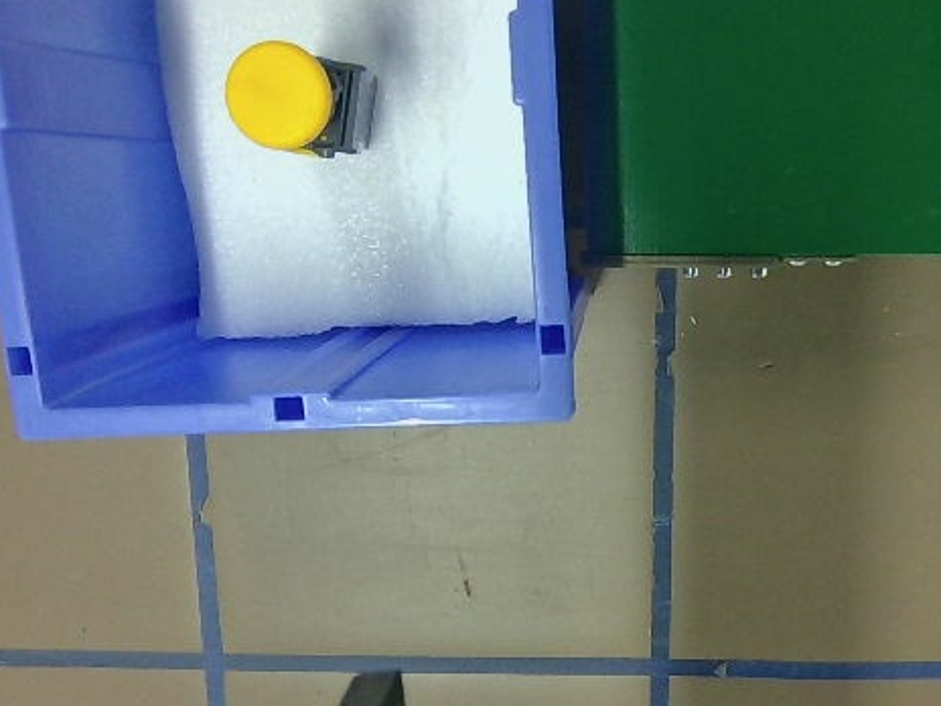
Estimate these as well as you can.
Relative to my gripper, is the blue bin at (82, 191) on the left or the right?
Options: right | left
left
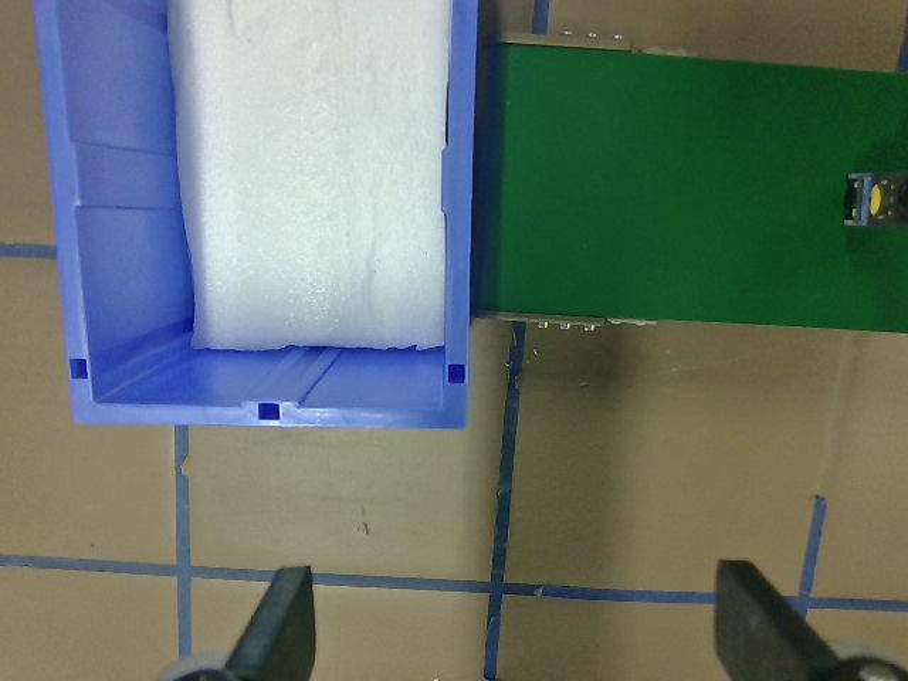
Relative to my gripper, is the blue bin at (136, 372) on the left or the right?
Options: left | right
left
